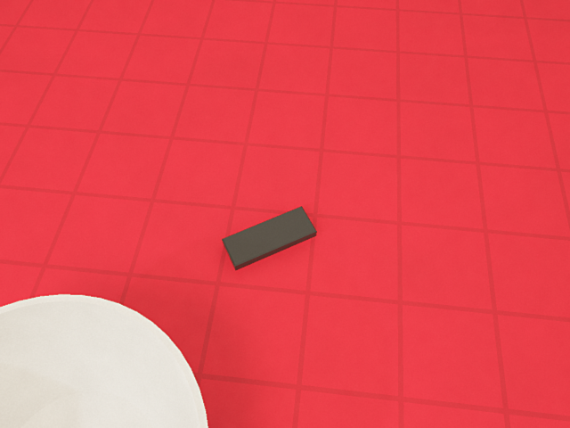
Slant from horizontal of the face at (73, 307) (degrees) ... 80°
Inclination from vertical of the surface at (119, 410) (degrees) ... 90°
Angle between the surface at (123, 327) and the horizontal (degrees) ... 71°
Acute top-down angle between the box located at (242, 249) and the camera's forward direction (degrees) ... 65°
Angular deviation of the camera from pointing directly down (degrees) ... 32°
